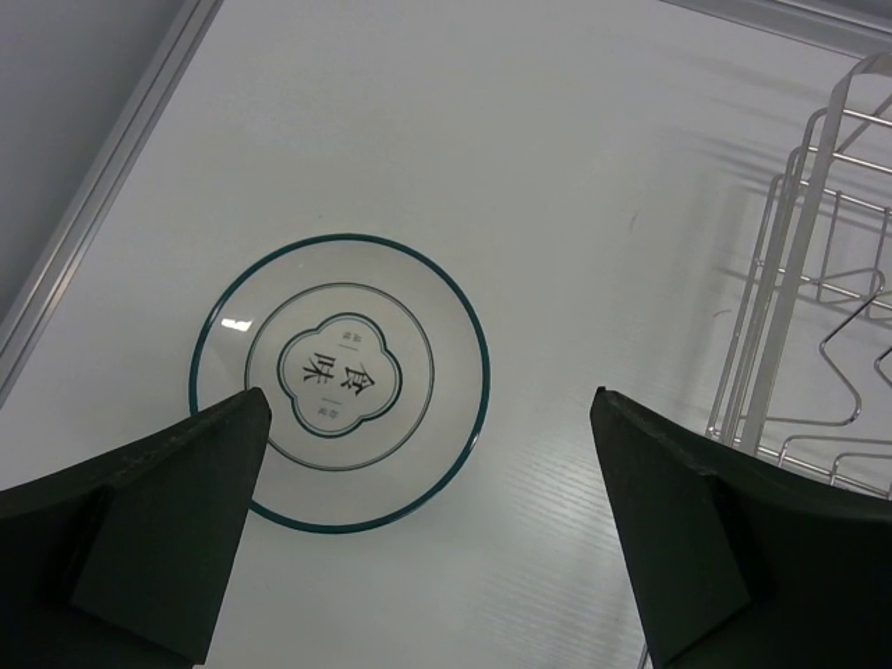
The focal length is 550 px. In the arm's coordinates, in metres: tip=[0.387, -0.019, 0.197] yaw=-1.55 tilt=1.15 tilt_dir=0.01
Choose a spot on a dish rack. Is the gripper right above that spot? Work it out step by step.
Dish rack: at (823, 264)
Where the gripper would land: (435, 451)
Error right in the image ≈ 0.260 m
Error up in the image ≈ 0.118 m
Image right, in the arm's axes = (cos(yaw), sin(yaw)) = (cos(-1.55), sin(-1.55)) = (0.021, -1.000)
Image up, in the arm's axes = (-sin(yaw), cos(yaw)) = (1.000, 0.021)
Move = error right × image right + error up × image up = 0.260 × (0.021, -1.000) + 0.118 × (1.000, 0.021) = (0.123, -0.258) m
Target = tip + move = (0.387, -0.019) + (0.123, -0.258) = (0.510, -0.277) m
Distance to move = √(0.123² + (-0.258)²) = 0.286 m
Lined up (within 0.02 m)? 0.286 ≥ 0.02, so no
